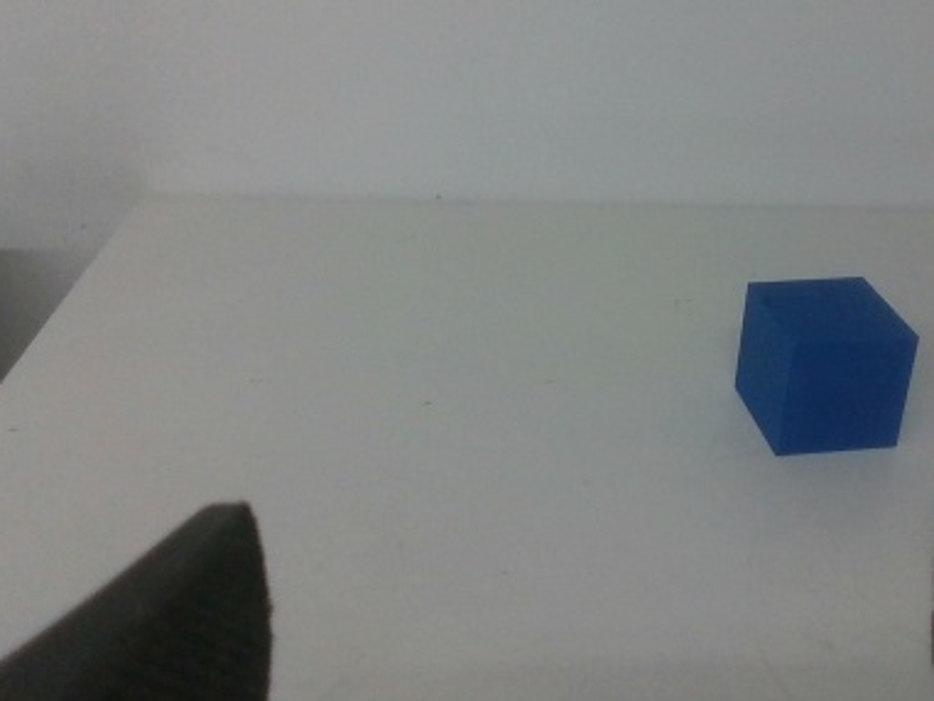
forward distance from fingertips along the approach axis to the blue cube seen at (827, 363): 284 millimetres
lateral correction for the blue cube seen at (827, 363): right
